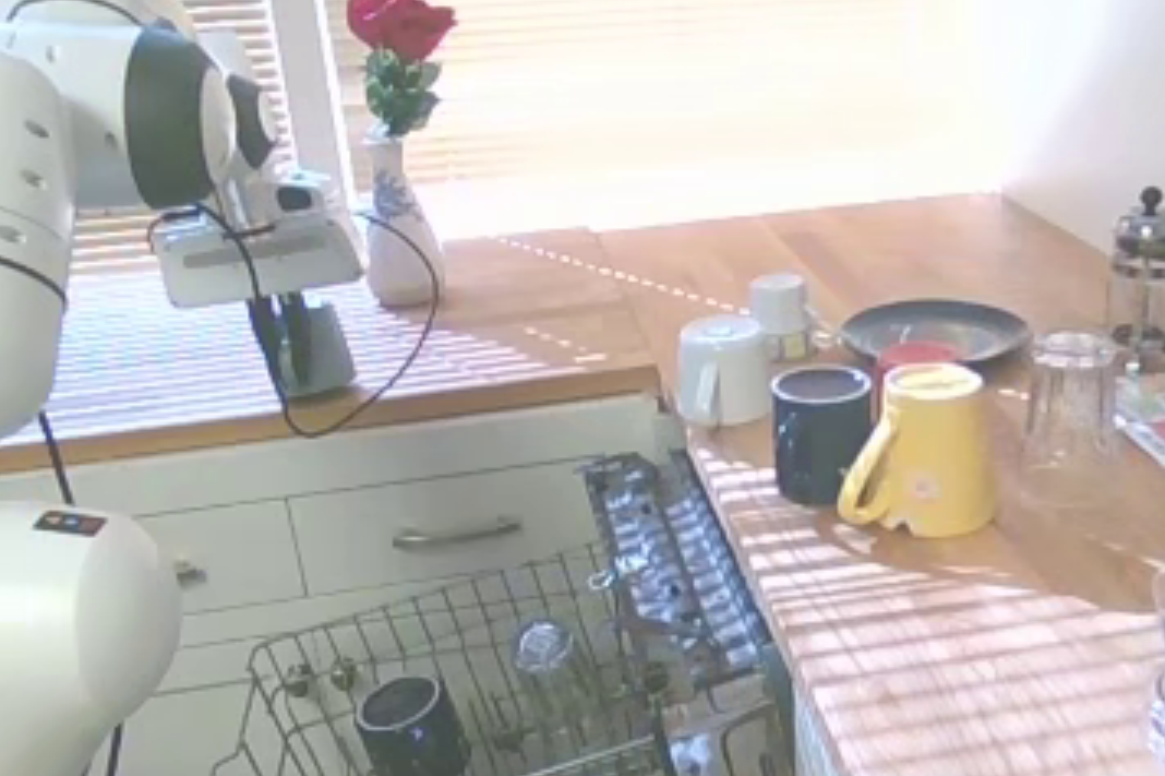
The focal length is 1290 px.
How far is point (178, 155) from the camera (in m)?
0.738
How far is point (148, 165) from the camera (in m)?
0.735
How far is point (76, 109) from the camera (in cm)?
71.6
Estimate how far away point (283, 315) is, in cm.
128.9
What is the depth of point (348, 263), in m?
1.259
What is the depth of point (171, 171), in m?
0.743
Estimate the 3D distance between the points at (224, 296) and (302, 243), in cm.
9.9
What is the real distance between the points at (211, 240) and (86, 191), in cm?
52.4
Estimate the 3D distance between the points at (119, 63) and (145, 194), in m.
0.075
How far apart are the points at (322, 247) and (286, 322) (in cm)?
9.3
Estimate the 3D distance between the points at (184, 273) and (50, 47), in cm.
56.9
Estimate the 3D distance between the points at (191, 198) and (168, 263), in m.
0.539
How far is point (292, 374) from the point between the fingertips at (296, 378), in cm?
0.6
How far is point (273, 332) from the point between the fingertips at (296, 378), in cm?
5.6
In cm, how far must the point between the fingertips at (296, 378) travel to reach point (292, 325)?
6.2
